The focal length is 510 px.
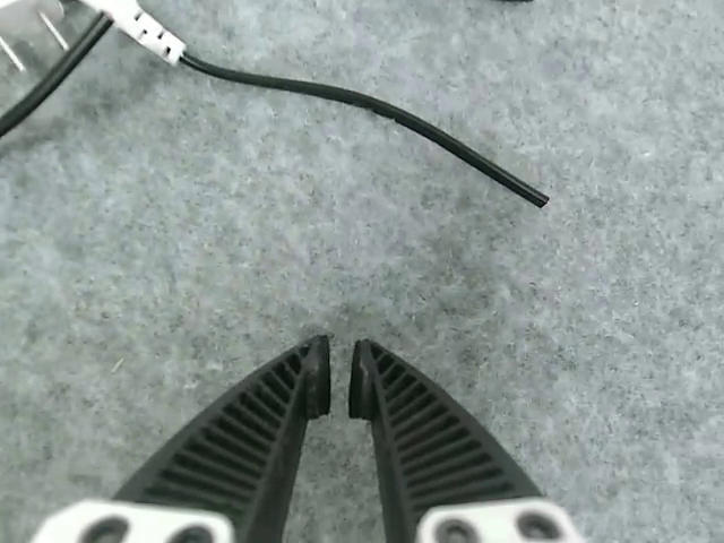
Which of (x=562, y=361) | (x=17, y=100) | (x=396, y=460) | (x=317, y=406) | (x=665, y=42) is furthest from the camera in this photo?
(x=665, y=42)

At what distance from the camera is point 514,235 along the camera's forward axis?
0.586ft

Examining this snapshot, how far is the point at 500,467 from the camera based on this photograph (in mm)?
87

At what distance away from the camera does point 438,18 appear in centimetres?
18.7

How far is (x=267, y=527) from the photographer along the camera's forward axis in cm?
8.4

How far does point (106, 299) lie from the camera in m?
0.136

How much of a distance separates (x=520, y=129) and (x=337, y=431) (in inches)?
4.92

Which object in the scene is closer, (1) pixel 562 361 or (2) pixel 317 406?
(2) pixel 317 406

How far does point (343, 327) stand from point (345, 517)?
2.09 inches

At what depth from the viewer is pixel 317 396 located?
0.115 meters

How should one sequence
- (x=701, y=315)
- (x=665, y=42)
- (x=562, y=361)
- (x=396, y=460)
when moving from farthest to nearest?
(x=665, y=42), (x=701, y=315), (x=562, y=361), (x=396, y=460)

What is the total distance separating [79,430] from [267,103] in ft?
0.349

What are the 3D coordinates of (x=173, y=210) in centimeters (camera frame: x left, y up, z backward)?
(5.7, 1.7, -14.6)

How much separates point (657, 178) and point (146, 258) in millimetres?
190

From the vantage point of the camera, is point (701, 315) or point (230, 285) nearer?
point (230, 285)

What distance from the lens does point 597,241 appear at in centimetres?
18.9

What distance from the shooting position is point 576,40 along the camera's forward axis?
0.676ft

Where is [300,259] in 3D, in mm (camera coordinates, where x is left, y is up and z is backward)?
(22, 4, -154)

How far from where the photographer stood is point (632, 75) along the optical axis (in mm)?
212

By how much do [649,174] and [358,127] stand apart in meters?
0.120

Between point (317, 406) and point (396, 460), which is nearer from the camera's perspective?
point (396, 460)

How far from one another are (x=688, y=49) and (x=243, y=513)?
0.840 feet

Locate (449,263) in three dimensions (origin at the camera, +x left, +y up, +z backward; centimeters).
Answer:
(-2.5, 0.3, -16.9)
